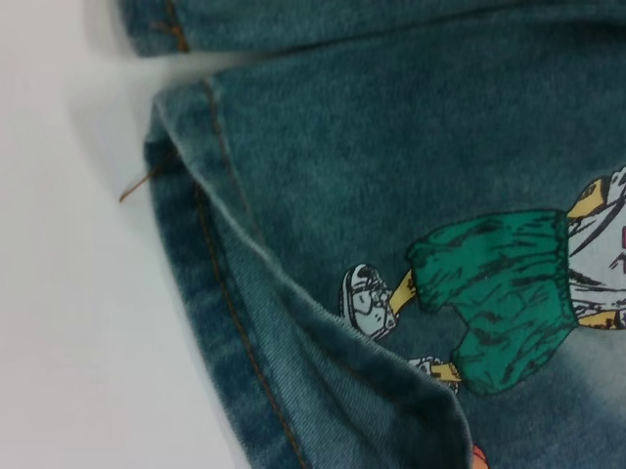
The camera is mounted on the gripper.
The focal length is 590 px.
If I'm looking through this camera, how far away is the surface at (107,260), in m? Approx. 0.173 m.
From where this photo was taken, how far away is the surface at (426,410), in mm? Approx. 193 mm.
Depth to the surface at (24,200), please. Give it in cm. Approx. 16.6 cm.
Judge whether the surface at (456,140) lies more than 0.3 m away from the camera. No.
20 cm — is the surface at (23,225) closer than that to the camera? Yes.
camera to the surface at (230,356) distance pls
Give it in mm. Approx. 182 mm.
